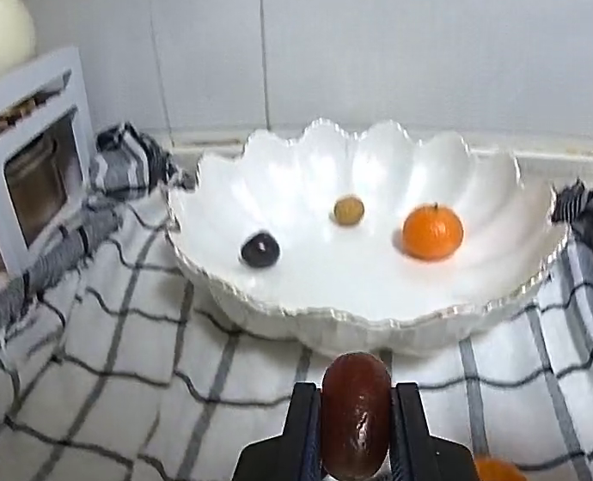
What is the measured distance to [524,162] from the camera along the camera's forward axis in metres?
0.494

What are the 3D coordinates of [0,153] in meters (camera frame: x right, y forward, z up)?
(-0.230, 0.360, 0.068)

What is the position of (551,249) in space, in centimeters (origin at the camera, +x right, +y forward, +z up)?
(16.5, 31.5, -0.5)

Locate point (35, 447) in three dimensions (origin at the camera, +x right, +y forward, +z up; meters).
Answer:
(-0.161, 0.274, -0.121)

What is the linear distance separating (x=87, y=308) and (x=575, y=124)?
19.03 inches

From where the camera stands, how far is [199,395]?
30.6cm

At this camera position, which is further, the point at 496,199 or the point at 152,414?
the point at 496,199

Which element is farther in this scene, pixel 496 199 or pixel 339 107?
pixel 339 107

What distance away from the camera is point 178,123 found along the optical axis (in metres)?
0.532

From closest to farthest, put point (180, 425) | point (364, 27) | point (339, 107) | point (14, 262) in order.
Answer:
point (180, 425) → point (14, 262) → point (364, 27) → point (339, 107)

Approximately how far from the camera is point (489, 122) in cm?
49.3

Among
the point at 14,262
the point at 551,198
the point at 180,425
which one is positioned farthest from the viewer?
the point at 14,262

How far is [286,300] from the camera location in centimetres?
37.4

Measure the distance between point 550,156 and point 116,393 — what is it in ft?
1.477

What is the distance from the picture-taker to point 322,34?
1.537ft

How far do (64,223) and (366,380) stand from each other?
0.399 m

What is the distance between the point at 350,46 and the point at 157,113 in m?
0.208

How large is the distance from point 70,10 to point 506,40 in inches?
17.07

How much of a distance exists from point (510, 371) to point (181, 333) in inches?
8.69

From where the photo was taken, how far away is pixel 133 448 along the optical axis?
275 millimetres

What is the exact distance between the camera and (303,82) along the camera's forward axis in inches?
19.54

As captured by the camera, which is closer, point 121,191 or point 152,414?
point 152,414

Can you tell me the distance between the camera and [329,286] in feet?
1.263
